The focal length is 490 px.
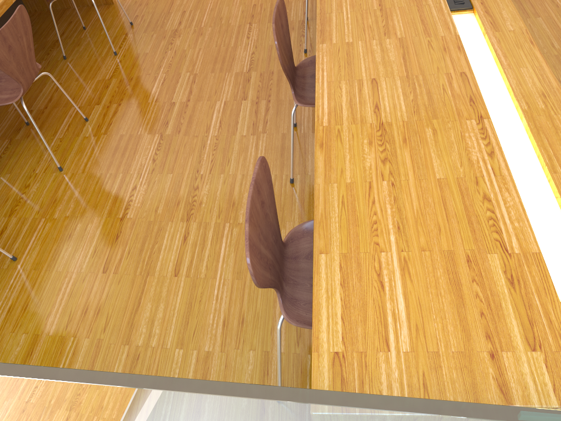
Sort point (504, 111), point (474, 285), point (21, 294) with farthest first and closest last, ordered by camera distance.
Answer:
point (21, 294)
point (504, 111)
point (474, 285)

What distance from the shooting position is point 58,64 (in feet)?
10.6

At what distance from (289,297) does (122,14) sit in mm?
3100

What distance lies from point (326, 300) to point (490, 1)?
1486 millimetres

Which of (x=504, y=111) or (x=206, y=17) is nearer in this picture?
(x=504, y=111)

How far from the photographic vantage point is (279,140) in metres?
2.43

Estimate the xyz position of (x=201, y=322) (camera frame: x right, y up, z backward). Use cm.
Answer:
(-29, -41, -179)

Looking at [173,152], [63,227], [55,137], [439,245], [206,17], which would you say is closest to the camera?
[439,245]

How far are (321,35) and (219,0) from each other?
2.03m

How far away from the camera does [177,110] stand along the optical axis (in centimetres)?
272

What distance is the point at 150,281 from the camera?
1941mm

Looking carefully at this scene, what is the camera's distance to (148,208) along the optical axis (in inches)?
87.5

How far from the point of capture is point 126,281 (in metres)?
1.95

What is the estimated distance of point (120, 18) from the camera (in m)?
3.60

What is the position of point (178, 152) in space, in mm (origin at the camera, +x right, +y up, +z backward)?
(-519, 293, -2466)

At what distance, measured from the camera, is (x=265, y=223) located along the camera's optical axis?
4.31 ft

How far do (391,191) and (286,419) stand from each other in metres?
0.67

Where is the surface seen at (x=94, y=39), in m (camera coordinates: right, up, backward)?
(-1.31, 1.20, -3.42)

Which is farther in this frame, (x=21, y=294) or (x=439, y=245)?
(x=21, y=294)

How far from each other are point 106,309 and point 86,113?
4.59ft

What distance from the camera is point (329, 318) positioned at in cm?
106

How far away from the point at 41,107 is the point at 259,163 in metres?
2.18

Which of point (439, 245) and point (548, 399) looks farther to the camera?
point (439, 245)
